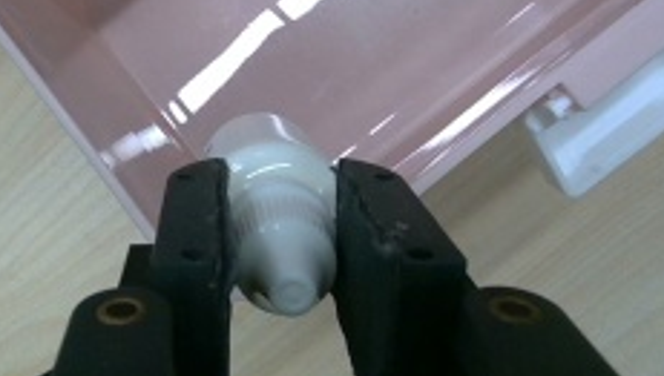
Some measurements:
**Question:** Is the spot at (176, 35) more than 19 inches from where the picture was taken?
**Answer:** No.

**Question:** how far the spot at (173, 58) from the spot at (553, 245)
Give it in inches.
**Answer:** 7.0 inches.

**Question:** Tell me if the spot at (251, 119) is nearer to the camera than 3 inches.
**Answer:** No.

**Question:** distance from the spot at (472, 167) to the spot at (251, 119), in inches?
**Answer:** 5.9 inches.

**Question:** Please report the distance between the lens and the spot at (173, 58). Give it in inches.
**Answer:** 10.4 inches.

**Question:** I need the actual distance from the spot at (205, 110) to the spot at (326, 199), not the on-screen one. Give it in inches.
**Answer:** 6.9 inches.

